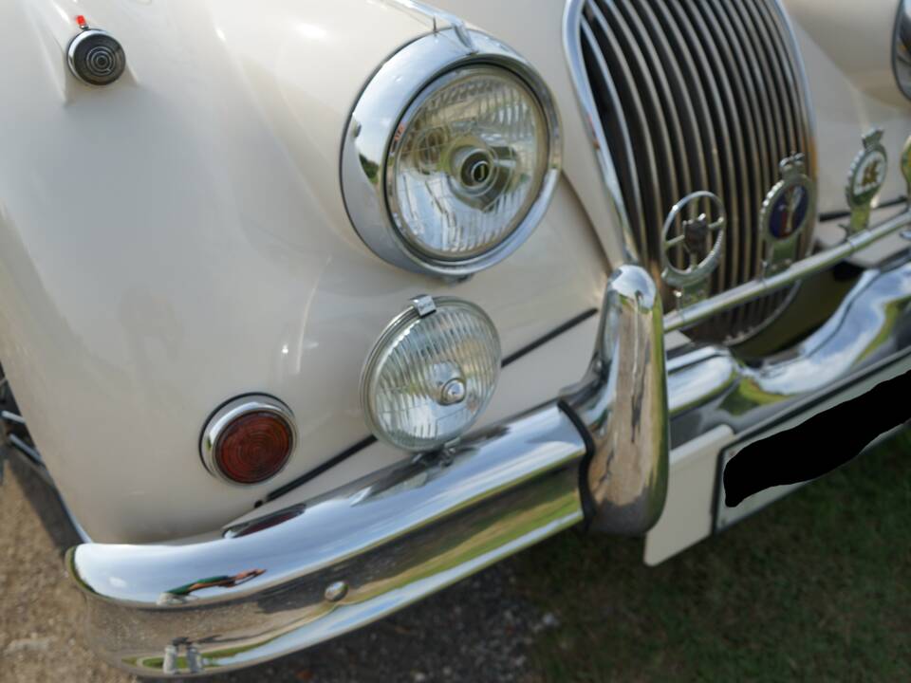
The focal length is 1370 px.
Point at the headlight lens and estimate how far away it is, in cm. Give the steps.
Position in the image: (466, 163)
Edges: (428, 256), (504, 68)
Size in pixels = √((504 - 428)² + (256 - 68)²) = 203 px
Physical size ≈ 16.8 cm
Distance = focal length · physical size / size in pixels = 1370 · 16.8 / 203 = 113.4 cm
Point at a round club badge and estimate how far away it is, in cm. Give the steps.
Position in the image: (787, 213)
Edges: (773, 273), (800, 154)
Size in pixels = √((800 - 773)² + (273 - 154)²) = 122 px
Physical size ≈ 12.9 cm
Distance = focal length · physical size / size in pixels = 1370 · 12.9 / 122 = 144.9 cm
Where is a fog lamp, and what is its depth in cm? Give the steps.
Position in the image: (431, 374)
Edges: (387, 442), (474, 305)
Size in pixels = √((474 - 387)² + (442 - 305)²) = 162 px
Physical size ≈ 13.6 cm
Distance = focal length · physical size / size in pixels = 1370 · 13.6 / 162 = 115.0 cm
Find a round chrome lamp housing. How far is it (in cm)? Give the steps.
Position in the image: (450, 155)
Edges: (414, 270), (490, 37)
Size in pixels = √((490 - 414)² + (270 - 37)²) = 245 px
Physical size ≈ 20.2 cm
Distance = focal length · physical size / size in pixels = 1370 · 20.2 / 245 = 113.0 cm
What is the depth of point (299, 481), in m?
1.19
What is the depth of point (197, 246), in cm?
114.0
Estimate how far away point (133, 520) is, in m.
1.17
